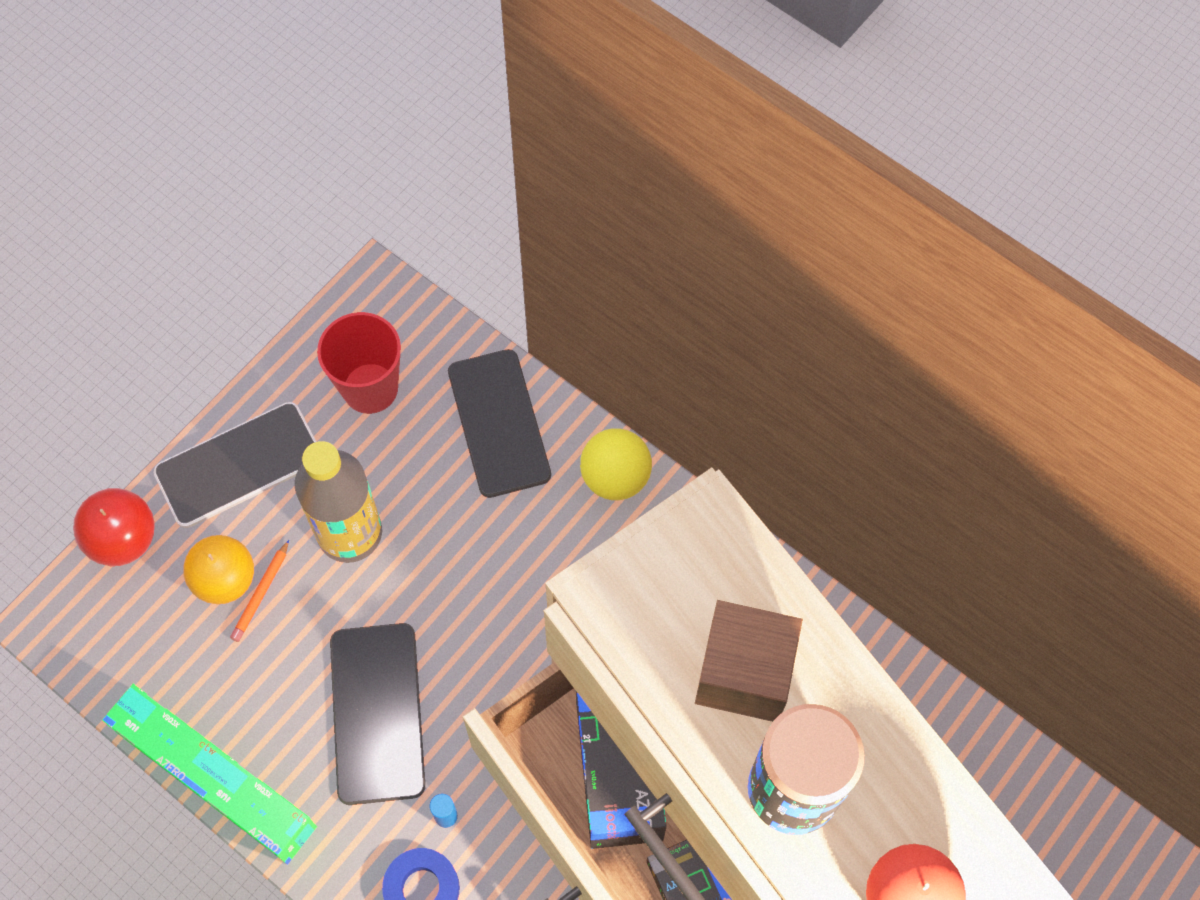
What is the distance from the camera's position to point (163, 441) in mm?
2328

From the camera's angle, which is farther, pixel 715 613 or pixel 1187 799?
pixel 1187 799

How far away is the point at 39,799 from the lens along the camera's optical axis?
2134 millimetres

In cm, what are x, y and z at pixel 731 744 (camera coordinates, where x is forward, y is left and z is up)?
(120.6, -9.5, -21.3)

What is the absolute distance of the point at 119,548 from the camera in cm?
148.7

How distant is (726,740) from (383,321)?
21.66 inches

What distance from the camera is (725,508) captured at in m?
1.28

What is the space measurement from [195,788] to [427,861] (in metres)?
0.20

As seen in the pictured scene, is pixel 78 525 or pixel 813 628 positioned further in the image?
pixel 78 525

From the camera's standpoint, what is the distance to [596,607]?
1246 mm

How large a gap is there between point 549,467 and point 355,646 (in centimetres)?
24.5

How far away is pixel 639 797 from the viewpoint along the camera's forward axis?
1372mm

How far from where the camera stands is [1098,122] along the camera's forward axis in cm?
254.0

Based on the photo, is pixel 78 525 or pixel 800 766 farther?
pixel 78 525

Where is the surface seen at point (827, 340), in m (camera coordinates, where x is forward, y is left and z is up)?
(1.694, -0.231, 0.111)

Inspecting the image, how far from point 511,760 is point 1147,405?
606 mm

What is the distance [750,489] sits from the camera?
2152 millimetres
